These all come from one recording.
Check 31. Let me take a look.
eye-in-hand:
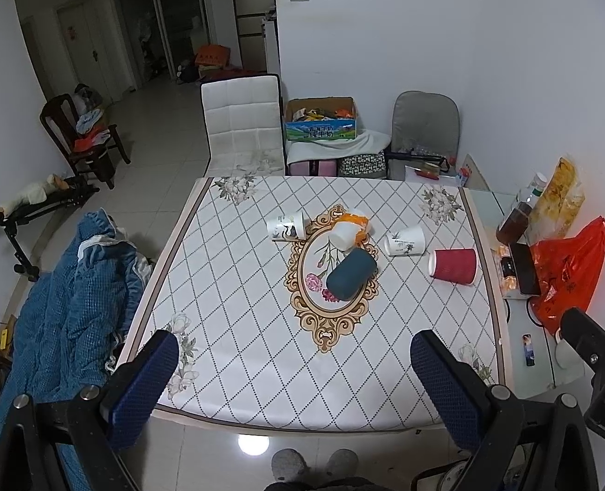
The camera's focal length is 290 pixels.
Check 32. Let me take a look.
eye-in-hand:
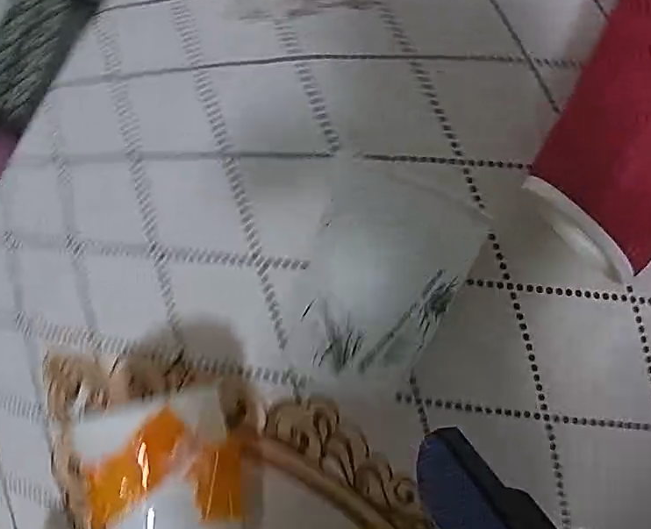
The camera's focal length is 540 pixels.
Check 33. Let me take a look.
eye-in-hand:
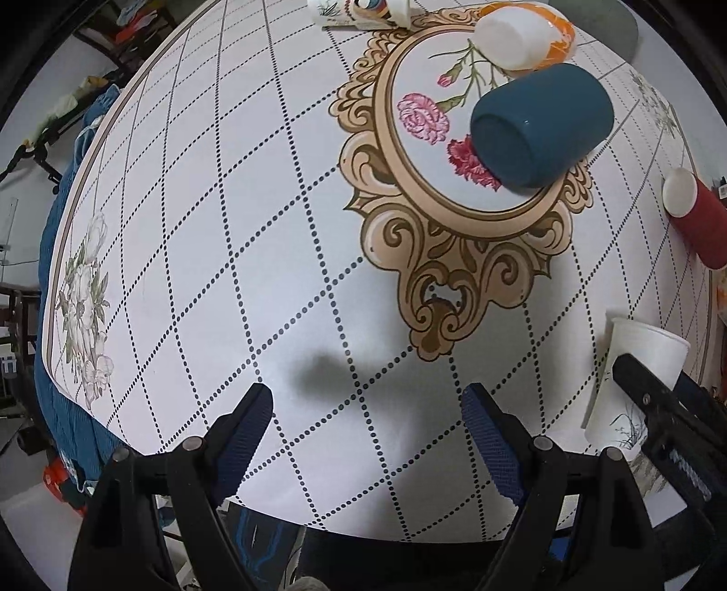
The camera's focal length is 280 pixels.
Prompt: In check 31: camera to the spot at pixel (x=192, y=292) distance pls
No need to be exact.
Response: ~64 cm.

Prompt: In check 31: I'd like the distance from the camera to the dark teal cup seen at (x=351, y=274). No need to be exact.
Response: ~59 cm.

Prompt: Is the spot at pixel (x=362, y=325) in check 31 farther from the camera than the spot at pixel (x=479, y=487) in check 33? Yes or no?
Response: Yes.

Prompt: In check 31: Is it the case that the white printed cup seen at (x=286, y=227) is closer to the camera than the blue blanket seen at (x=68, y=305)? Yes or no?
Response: Yes.

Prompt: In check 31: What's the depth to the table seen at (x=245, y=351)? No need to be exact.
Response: ~55 cm.

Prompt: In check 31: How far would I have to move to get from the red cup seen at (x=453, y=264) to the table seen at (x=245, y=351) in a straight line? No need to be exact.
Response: ~50 cm.

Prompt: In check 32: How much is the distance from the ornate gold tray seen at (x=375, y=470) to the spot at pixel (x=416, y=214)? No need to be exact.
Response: ~13 cm.

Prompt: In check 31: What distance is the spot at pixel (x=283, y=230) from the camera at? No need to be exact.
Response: ~69 cm.

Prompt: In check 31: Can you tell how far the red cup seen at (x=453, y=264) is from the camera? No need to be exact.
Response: ~59 cm.

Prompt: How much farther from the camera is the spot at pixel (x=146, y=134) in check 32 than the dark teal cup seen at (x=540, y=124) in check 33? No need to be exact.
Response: 21 cm.

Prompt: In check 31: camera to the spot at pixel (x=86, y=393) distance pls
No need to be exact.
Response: ~6 cm.

